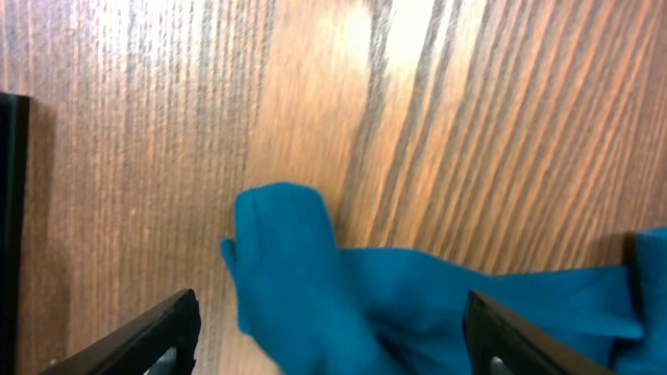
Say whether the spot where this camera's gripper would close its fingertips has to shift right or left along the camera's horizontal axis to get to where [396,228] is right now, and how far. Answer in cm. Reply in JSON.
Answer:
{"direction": "right", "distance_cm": 2.7}

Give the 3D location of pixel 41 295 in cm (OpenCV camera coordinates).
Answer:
(-11.8, 4.3, 13.5)

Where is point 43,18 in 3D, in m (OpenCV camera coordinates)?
(-0.105, -0.062, 0.122)

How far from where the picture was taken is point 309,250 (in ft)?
0.357

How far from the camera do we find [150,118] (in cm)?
12.9

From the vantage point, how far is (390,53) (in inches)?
5.20

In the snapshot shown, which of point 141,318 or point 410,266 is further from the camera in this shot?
point 410,266

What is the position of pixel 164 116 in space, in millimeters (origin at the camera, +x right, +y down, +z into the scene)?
(-65, -28, 129)

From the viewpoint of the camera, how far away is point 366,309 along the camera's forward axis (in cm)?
14.1

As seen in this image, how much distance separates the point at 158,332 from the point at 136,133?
0.085 metres

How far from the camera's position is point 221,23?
0.414 feet

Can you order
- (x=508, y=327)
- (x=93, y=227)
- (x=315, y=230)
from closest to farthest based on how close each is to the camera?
1. (x=508, y=327)
2. (x=315, y=230)
3. (x=93, y=227)

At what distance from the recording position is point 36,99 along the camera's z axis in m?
0.125

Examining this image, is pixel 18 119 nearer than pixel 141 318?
No

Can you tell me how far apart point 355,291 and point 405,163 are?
57mm

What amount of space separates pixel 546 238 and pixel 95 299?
193 mm

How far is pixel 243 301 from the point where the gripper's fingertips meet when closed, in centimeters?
4.1

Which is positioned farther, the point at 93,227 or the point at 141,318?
the point at 93,227

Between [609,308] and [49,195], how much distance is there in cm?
24.0

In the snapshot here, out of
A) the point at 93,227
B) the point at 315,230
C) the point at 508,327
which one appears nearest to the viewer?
the point at 508,327

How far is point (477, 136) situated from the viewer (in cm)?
13.9

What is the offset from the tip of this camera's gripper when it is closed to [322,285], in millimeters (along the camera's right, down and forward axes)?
(-3, -3, 10)

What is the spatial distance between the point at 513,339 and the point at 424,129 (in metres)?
0.087

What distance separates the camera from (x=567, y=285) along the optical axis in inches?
5.85

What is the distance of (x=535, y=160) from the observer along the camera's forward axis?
0.467 feet

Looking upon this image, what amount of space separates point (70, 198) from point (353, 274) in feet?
0.382

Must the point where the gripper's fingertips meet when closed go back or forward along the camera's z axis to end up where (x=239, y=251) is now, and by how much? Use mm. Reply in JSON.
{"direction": "forward", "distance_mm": 24}
